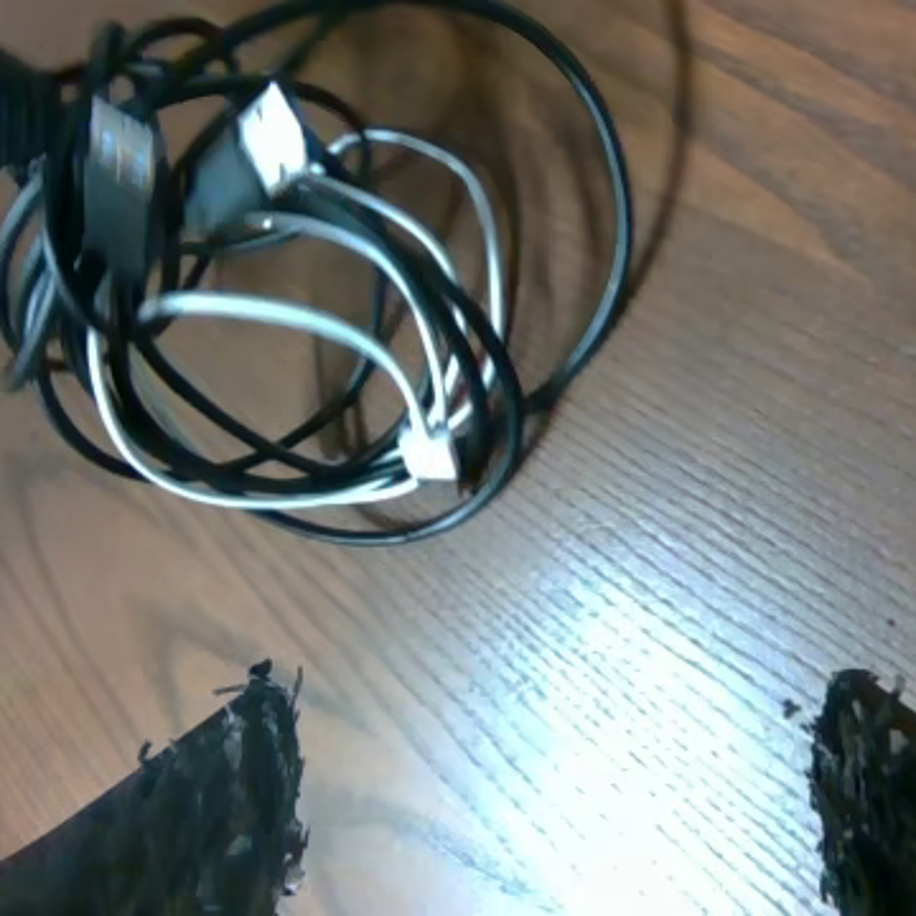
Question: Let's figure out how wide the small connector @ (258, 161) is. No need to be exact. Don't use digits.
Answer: Two centimetres

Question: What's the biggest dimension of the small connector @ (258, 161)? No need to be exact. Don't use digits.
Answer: Four centimetres

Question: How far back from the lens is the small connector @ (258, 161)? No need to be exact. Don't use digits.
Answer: Eighteen centimetres

